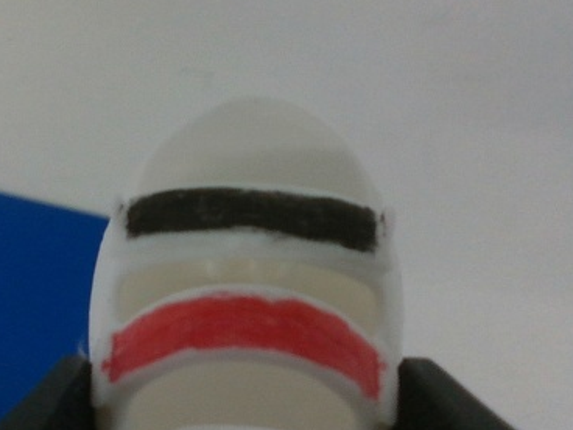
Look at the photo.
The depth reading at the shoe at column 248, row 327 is 102 millimetres.
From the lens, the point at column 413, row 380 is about 108 millimetres away.
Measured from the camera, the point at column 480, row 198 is 292 millimetres away.
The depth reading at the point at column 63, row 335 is 283 millimetres.
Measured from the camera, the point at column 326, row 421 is 100 millimetres away.
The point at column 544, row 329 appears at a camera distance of 275 millimetres.
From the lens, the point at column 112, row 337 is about 105 millimetres away.
